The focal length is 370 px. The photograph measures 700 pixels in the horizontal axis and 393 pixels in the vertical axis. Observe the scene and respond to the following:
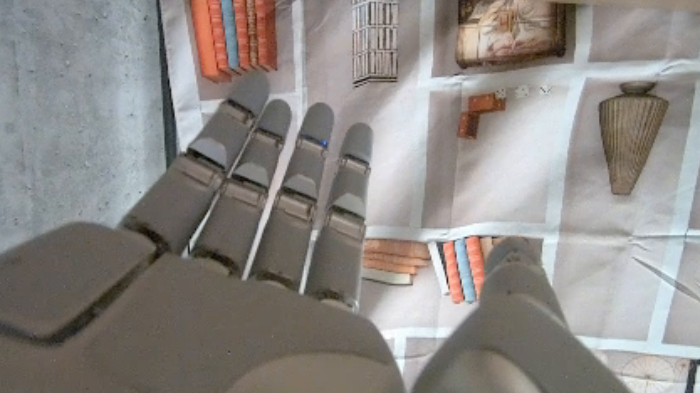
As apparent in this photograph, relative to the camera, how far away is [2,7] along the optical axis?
351mm

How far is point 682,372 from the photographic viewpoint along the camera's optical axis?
580 millimetres

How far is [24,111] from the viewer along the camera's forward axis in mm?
390

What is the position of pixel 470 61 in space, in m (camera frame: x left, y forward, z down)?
(-0.162, 0.523, -0.171)

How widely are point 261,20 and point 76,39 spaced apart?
0.803 feet

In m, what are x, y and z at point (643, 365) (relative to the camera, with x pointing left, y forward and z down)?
(-0.423, 0.584, 0.226)

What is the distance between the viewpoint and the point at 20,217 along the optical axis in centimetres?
39.9

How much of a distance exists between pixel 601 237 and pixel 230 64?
58.3cm

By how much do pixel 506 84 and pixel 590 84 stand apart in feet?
0.33

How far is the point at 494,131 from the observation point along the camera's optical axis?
1.734 ft

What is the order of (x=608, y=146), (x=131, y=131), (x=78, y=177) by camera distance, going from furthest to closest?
(x=131, y=131) → (x=608, y=146) → (x=78, y=177)

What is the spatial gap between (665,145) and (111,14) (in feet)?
2.56

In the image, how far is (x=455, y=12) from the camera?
50.7 cm

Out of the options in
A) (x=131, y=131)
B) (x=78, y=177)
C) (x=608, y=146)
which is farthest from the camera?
(x=131, y=131)

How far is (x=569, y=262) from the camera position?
0.56 m

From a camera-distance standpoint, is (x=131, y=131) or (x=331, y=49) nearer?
(x=331, y=49)

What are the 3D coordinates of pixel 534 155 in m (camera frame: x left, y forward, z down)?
(-0.252, 0.538, -0.053)

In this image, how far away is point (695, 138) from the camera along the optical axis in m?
0.51

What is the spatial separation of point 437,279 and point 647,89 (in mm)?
355

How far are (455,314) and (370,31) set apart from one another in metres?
0.42

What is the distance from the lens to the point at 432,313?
1.982 feet

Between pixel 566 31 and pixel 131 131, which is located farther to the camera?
pixel 131 131

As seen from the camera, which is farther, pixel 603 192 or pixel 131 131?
pixel 131 131
